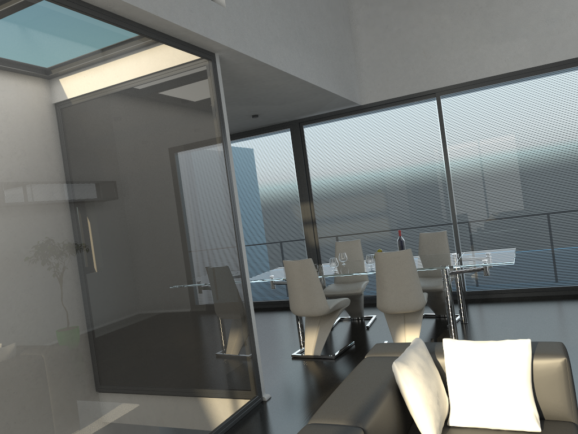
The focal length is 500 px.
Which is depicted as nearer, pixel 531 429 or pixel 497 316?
pixel 531 429

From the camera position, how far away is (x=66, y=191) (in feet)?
8.06

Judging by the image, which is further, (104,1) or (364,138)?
(364,138)

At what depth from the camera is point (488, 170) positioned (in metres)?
6.16

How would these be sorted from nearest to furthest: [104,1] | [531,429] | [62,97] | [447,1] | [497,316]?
[531,429] < [62,97] < [104,1] < [497,316] < [447,1]

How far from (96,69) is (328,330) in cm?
319

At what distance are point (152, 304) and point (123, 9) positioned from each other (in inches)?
66.9

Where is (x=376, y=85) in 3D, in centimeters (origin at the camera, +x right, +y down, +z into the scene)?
(116, -175, 667)

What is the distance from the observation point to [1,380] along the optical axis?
2.06 meters

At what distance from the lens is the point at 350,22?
22.2 feet

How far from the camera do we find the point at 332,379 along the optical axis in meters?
4.14

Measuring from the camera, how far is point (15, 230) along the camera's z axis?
219 centimetres

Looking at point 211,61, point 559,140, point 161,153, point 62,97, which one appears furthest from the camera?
point 559,140

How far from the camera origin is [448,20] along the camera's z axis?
623 cm

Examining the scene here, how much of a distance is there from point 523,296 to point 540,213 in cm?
102

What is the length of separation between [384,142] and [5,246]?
5316 mm

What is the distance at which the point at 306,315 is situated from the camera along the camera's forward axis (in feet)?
15.8

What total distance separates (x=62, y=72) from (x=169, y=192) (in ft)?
3.09

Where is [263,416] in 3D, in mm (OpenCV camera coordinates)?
(-179, 1424, 3572)

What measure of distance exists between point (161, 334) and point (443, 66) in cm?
501

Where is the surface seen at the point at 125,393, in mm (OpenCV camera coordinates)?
(-864, 933, 2646)

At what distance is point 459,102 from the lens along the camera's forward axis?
6246 mm
